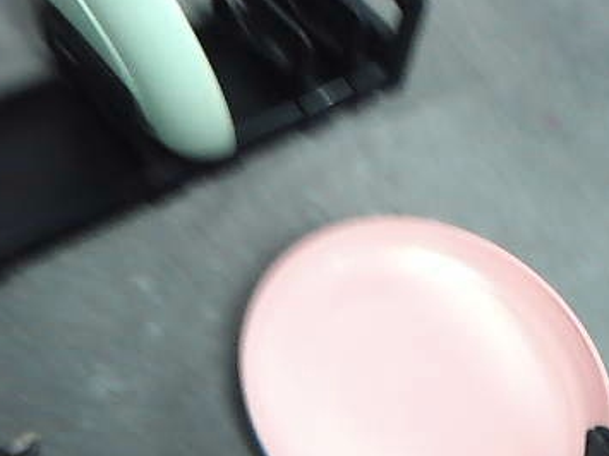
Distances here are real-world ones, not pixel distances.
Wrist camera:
Measure the spot at pixel (78, 2) to the spot at pixel (398, 359), straight line.
They're about 10 inches apart.
between the spot at pixel (88, 12) and the spot at pixel (345, 114) which is further from camera
It would be the spot at pixel (345, 114).
Camera-to-spot at pixel (450, 402) range?
Somewhere near 17 inches.
Tell me how far it is between the spot at pixel (345, 114) and the spot at pixel (450, 402).
It's about 9 inches.
Tell me which of the spot at pixel (78, 2) and the spot at pixel (352, 67) sits nearer to the lens.
Should be the spot at pixel (78, 2).
Tell me the distance between the camera and the spot at pixel (335, 455).
Approximately 16 inches.
Between the spot at pixel (335, 455) and the spot at pixel (352, 67), how far is it?
About 11 inches, straight-line.
Distance of the spot at pixel (398, 359) from camera < 40 inches? (yes/no)
yes
